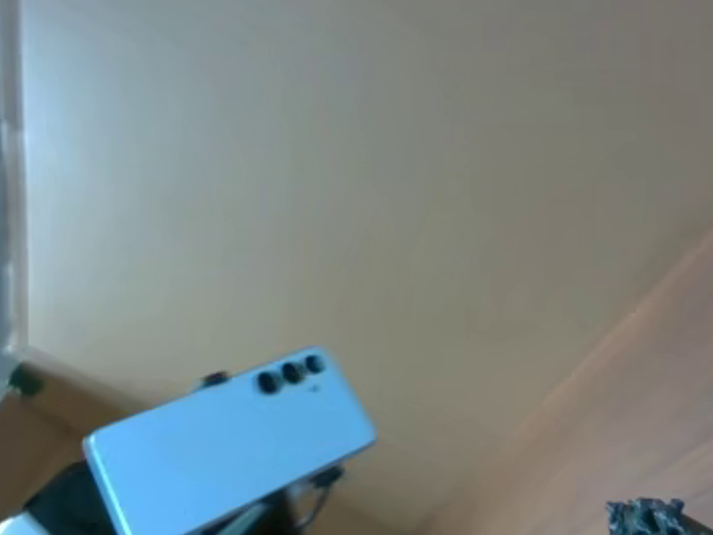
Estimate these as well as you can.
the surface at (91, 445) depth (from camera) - 32.4 cm
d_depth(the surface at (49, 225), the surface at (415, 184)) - 21.7 cm
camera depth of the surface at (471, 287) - 76.4 cm
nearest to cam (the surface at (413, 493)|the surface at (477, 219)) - the surface at (477, 219)
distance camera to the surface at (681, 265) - 63.9 cm
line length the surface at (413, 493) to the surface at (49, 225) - 70.0 cm
